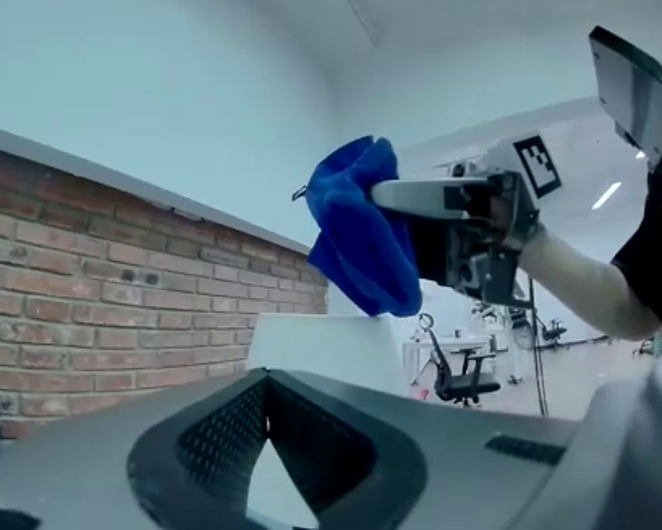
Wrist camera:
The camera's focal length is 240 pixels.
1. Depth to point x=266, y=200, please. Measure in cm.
89.5 centimetres
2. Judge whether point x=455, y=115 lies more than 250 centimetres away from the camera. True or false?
false
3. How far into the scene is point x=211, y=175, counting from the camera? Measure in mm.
667 millimetres
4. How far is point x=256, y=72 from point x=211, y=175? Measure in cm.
72.6 centimetres
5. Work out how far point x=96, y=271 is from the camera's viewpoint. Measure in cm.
44.3 centimetres
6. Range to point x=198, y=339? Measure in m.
0.708 metres
